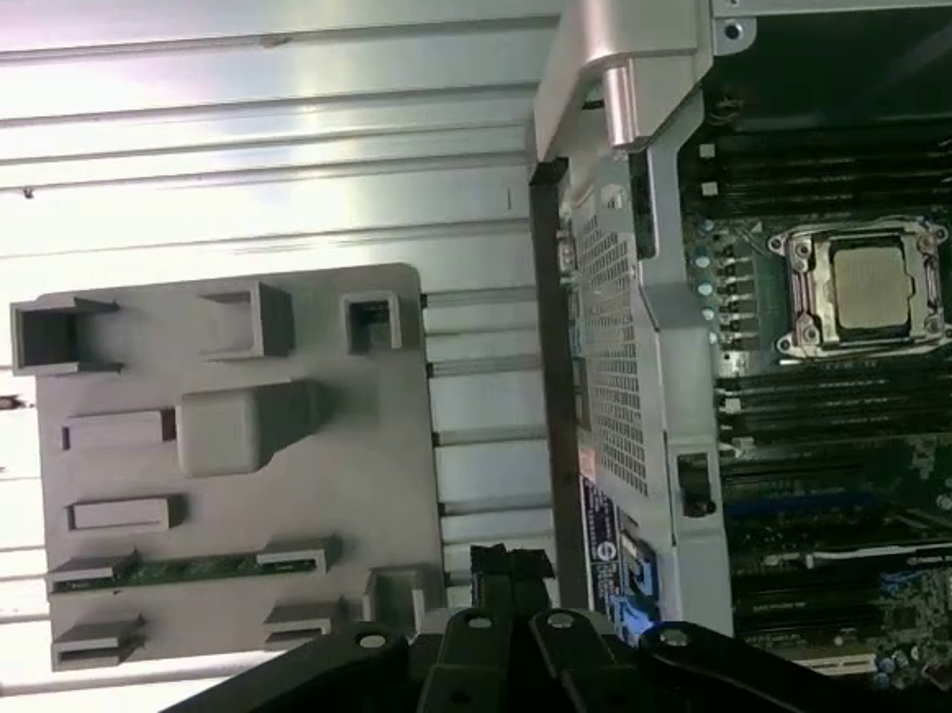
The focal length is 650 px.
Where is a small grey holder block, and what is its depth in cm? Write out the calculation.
Position in the image: (49, 326)
Opposite edges: (66, 297), (66, 374)
Span in the image = 374 - 297 = 77 px
True span ≈ 3.9 cm
Distance = focal length · true span / span in the image = 650 · 3.9 / 77 = 32.9 cm
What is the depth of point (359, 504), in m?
0.361
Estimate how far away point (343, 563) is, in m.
0.359
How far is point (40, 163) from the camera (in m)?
0.372
